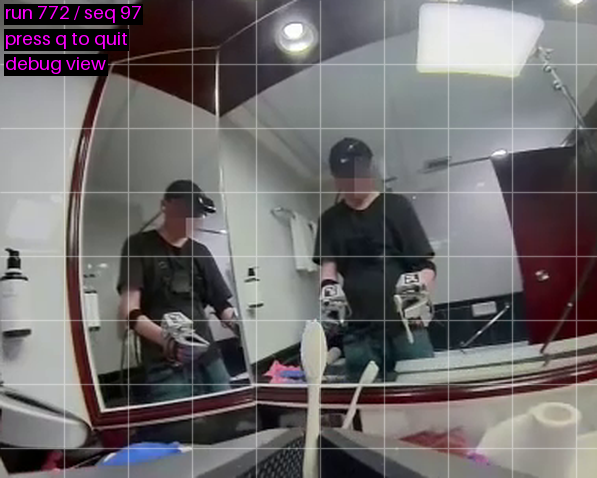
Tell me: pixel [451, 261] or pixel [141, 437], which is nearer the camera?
pixel [141, 437]
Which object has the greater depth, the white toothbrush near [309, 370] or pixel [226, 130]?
pixel [226, 130]
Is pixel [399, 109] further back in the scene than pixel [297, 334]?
yes
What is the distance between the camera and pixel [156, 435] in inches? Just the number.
13.9
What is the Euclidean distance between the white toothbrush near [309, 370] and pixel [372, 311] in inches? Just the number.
31.7
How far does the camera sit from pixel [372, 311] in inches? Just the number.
33.2
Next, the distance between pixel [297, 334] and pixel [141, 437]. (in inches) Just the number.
37.7
